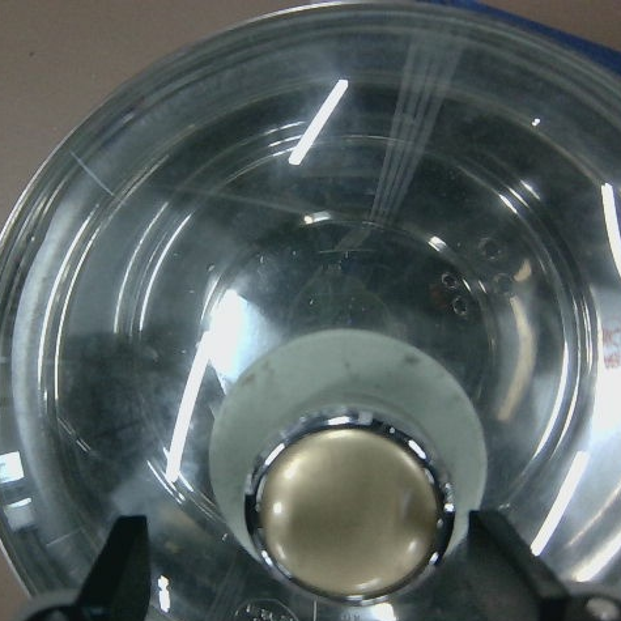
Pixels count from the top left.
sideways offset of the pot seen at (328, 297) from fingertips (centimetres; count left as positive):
-1.4
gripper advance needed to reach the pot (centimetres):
7.4
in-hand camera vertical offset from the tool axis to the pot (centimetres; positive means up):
+5.6
